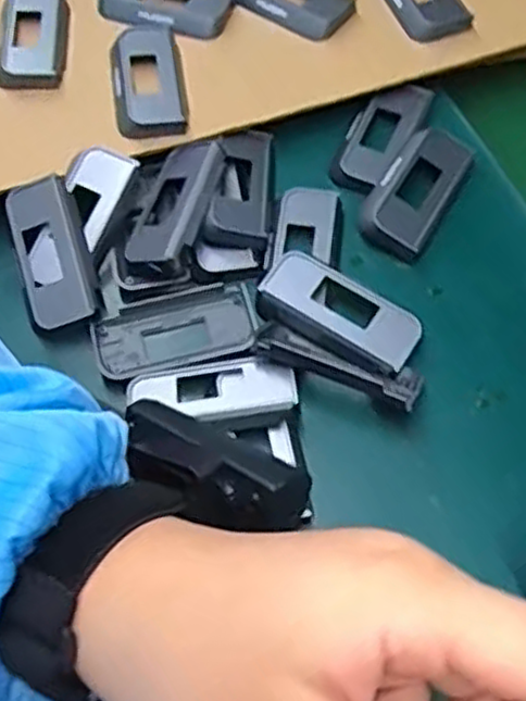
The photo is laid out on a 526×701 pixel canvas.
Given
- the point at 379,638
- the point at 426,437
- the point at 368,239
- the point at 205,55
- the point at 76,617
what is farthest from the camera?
the point at 205,55

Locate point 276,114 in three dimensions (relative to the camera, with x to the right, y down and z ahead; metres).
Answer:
(0.007, -0.124, 0.419)

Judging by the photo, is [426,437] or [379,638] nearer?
[379,638]

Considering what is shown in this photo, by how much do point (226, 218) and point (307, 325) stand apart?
0.067 meters

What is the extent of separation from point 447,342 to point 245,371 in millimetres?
96

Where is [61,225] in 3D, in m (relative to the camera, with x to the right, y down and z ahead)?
(-0.098, -0.060, 0.383)

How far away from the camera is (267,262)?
383 millimetres

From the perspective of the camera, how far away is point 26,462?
22.5cm

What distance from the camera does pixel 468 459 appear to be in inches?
13.72

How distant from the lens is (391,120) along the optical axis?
0.426 metres

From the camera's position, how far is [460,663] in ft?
0.610

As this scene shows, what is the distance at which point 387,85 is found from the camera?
0.432m

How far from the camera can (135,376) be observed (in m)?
0.363

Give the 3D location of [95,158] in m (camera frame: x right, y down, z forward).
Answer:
(-0.082, -0.094, 0.388)

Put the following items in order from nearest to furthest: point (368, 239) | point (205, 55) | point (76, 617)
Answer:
point (76, 617), point (368, 239), point (205, 55)

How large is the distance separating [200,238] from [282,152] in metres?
0.072

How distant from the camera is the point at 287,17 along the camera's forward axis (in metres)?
0.445

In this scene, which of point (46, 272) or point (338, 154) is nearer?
point (46, 272)

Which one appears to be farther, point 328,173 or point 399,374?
point 328,173

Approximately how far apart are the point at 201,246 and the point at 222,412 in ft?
0.292

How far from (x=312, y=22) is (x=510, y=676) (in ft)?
1.203

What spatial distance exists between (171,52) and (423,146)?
14.4 cm

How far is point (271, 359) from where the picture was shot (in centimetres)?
34.8
